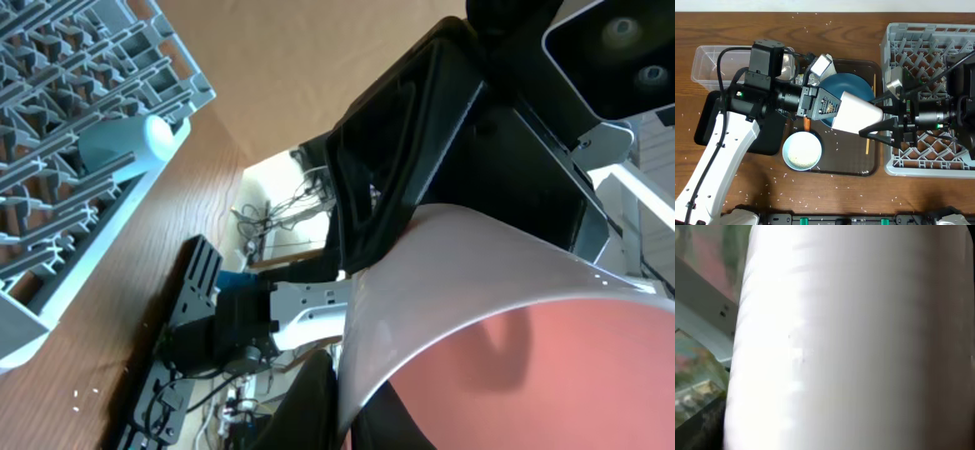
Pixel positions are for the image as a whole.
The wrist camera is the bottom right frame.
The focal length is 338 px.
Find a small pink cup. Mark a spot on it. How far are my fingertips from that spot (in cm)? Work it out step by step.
Where the fingertips would meet: pixel (854, 423), depth ≈ 9.5 cm
Small pink cup: pixel (850, 322), depth ≈ 7.2 cm
Forward = object depth − fingertip depth = 7.2 − 9.5 = -2.3 cm
Right of the fingertips ≈ -0.1 cm
Down from the fingertips ≈ -3.0 cm
Distance = √(forward² + right² + down²) = √((-2.3)² + (-0.1)² + (-3.0)²) = 3.8 cm
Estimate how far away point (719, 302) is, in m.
0.409
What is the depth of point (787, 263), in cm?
7.9
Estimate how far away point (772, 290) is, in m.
0.079
